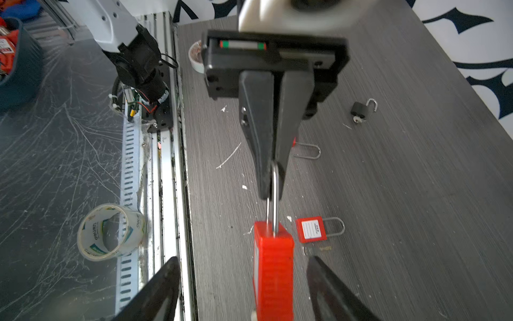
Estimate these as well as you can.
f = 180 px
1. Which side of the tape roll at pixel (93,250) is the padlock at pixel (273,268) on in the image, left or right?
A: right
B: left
A: right
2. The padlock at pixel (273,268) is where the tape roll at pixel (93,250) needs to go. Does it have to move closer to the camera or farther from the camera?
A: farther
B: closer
B: closer
